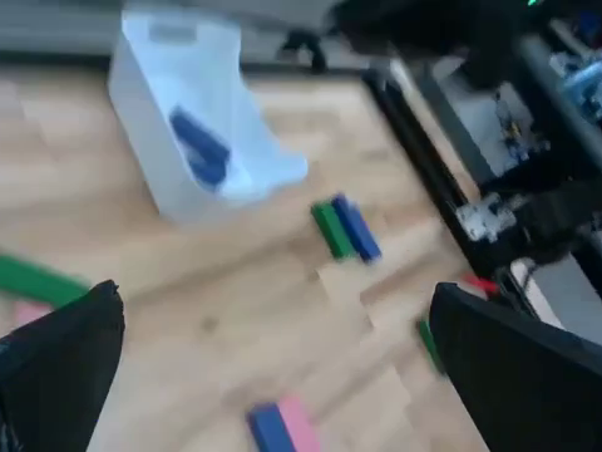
- closest to end effector among the pink block at (291,408) and the green block at (9,275): green block
